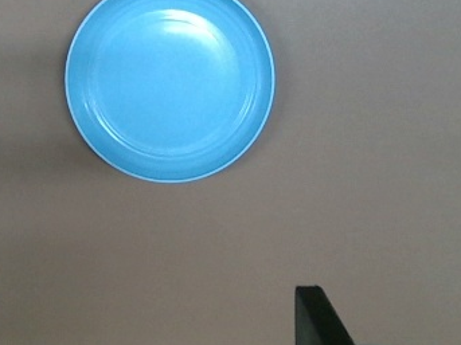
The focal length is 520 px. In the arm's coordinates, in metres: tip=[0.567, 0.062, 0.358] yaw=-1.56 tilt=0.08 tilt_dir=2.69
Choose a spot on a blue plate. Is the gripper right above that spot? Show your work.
Blue plate: at (170, 73)
Going straight down, the gripper lands at: (175, 98)
Offset right in the picture ≈ -0.006 m
Offset up in the picture ≈ 0.025 m
Picture right, in the arm's axes = (cos(yaw), sin(yaw)) = (cos(-1.56), sin(-1.56)) = (0.011, -1.000)
Picture up, in the arm's axes = (-sin(yaw), cos(yaw)) = (1.000, 0.011)
Move = offset right * picture right + offset up * picture up = -0.006 * (0.011, -1.000) + 0.025 * (1.000, 0.011) = (0.025, 0.006) m
New position = tip + move = (0.567, 0.062) + (0.025, 0.006) = (0.592, 0.068) m
Distance to move = sqrt(0.025^2 + 0.006^2) = 0.026 m
Lined up (within 0.02 m)? 0.026 >= 0.02, so no
